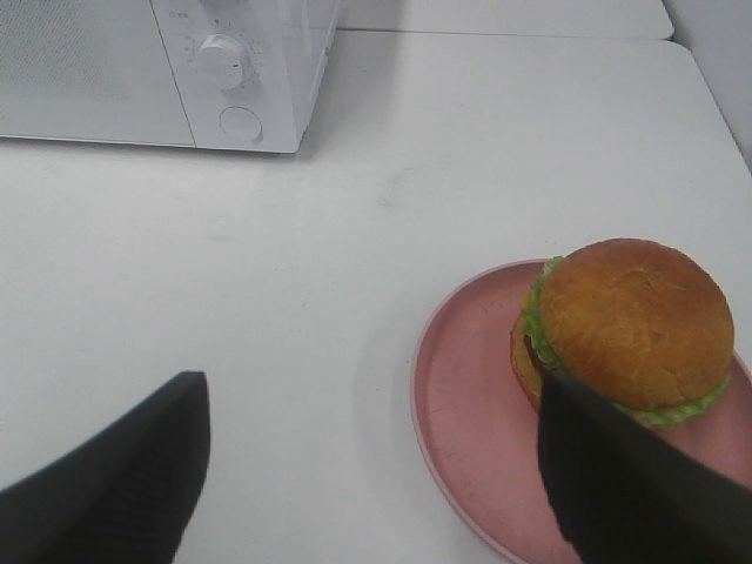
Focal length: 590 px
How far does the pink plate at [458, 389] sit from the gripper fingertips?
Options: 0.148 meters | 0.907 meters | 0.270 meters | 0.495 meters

0.270 meters

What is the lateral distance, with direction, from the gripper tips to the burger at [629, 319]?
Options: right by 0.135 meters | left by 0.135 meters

right by 0.135 meters

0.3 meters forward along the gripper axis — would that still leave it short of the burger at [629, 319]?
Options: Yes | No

No

